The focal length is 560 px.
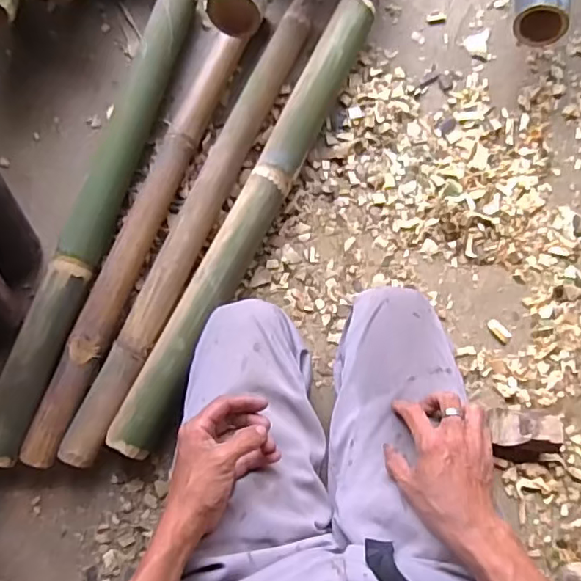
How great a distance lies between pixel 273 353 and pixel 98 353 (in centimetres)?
22.5

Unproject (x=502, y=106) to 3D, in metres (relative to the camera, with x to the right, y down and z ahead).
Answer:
(0.292, -0.250, 0.771)

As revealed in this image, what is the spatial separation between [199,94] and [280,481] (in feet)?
1.59

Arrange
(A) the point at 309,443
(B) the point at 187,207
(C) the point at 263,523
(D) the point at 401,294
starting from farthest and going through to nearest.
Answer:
(B) the point at 187,207 > (D) the point at 401,294 > (A) the point at 309,443 > (C) the point at 263,523

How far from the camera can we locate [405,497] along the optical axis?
486mm

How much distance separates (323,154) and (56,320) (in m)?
0.40

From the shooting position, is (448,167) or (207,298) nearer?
(207,298)

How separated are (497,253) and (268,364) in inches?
13.88

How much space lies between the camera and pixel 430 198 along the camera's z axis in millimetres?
748

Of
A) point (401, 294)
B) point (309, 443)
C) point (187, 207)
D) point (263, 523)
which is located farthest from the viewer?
point (187, 207)

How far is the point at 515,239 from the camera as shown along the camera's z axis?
2.428 feet

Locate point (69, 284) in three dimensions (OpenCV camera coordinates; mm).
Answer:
(-260, -4, 686)

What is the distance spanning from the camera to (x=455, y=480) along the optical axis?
1.512 feet

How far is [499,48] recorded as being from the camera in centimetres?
78.7

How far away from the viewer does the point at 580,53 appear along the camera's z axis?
78.5cm

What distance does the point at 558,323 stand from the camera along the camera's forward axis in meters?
0.72

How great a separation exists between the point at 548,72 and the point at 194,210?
1.714ft

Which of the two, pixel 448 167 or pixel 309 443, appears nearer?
pixel 309 443

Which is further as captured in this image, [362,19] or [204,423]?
[362,19]

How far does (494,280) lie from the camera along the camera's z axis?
28.85 inches

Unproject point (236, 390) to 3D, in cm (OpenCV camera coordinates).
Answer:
(-5.4, 10.4, 57.3)

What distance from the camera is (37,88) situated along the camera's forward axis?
30.10 inches

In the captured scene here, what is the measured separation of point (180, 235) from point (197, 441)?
0.30 metres
